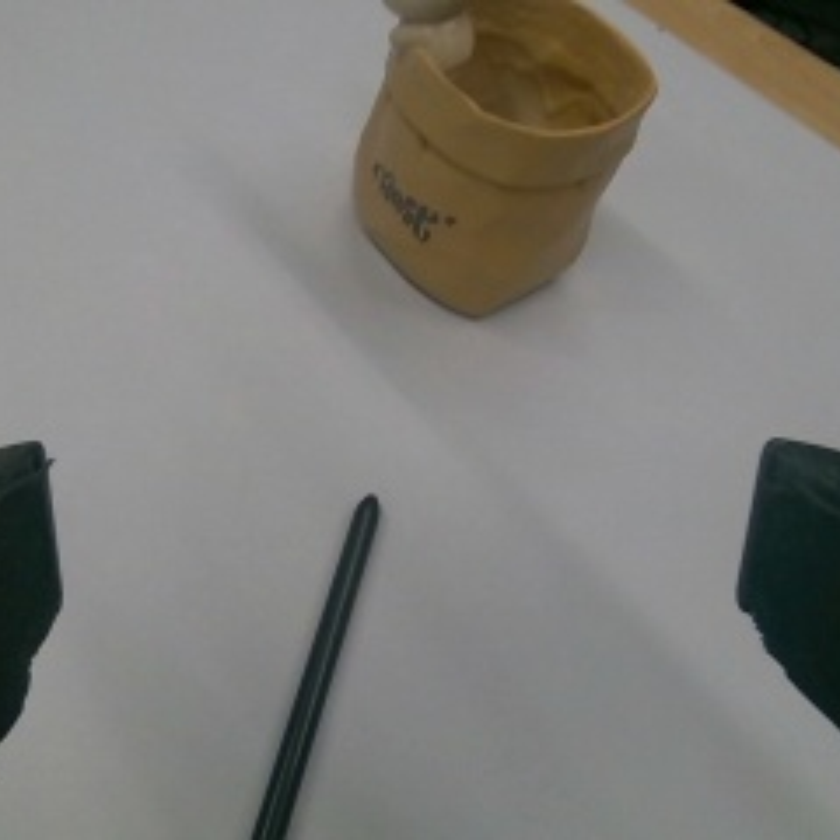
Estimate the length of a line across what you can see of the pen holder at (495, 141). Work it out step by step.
Physical span ~ 7.3 cm
Edges: (382, 92), (596, 196)
Span in pixels = sqrt((596 - 382)**2 + (196 - 92)**2) = 238 px
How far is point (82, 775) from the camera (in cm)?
17.8
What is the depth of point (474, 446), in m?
0.238
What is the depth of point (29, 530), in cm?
8.2
